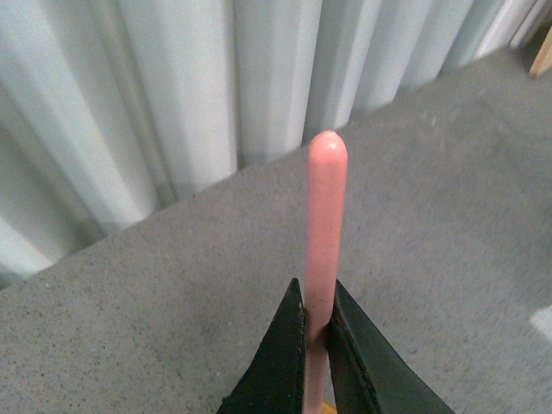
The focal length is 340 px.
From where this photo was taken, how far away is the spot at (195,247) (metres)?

approx. 0.421 m

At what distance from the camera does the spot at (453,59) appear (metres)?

approx. 0.679 m

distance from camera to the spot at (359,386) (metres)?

approx. 0.063 m

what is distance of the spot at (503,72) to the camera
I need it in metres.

approx. 0.703 m

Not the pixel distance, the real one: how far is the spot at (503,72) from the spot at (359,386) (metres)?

approx. 0.848 m

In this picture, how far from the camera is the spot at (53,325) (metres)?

approx. 0.355 m

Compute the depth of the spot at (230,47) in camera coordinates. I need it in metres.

approx. 0.348 m

